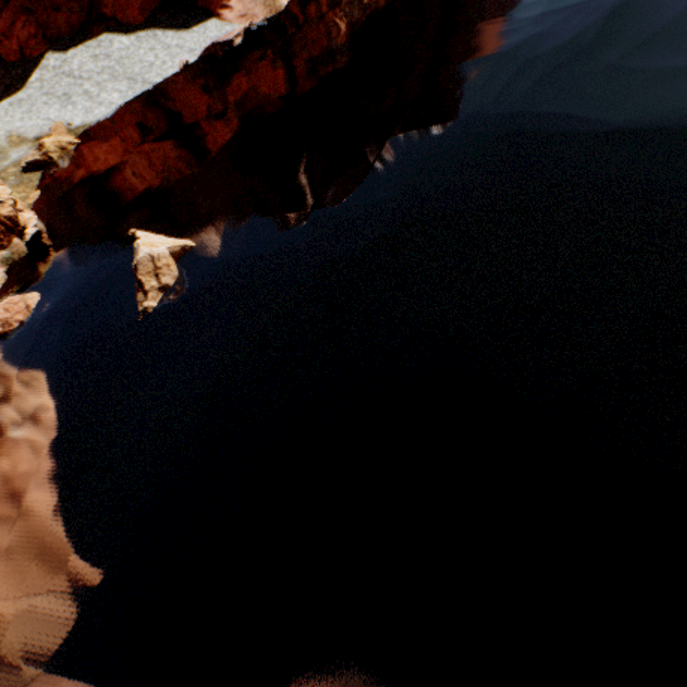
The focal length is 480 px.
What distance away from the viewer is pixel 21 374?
12459mm

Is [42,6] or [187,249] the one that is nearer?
[187,249]

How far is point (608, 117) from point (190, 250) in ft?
36.0

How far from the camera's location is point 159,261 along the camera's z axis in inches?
488

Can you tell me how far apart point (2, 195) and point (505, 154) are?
17967mm

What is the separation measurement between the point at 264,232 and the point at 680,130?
380 inches

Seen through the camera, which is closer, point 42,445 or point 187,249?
point 42,445

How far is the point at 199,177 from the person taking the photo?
15660mm

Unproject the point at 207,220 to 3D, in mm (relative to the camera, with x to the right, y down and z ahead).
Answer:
(-4031, -3694, 13885)

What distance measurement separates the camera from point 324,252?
1121 cm

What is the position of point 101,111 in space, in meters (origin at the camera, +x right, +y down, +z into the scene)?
(-12.23, -11.79, 23.20)

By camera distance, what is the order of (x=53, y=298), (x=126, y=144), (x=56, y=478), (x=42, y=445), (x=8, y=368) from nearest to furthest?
(x=56, y=478)
(x=42, y=445)
(x=8, y=368)
(x=53, y=298)
(x=126, y=144)

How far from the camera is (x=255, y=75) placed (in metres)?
19.5

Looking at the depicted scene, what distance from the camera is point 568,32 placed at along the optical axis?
13231 millimetres

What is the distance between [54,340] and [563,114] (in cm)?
1425

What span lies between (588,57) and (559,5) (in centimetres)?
374

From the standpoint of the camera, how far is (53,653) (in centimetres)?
785

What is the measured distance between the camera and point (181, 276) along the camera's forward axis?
41.5ft

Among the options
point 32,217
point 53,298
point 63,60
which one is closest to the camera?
point 53,298

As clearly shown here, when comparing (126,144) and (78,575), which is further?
(126,144)

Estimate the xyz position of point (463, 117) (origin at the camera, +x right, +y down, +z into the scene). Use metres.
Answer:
(3.24, -6.17, 12.50)

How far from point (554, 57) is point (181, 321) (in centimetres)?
1232

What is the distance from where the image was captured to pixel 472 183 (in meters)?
10.8
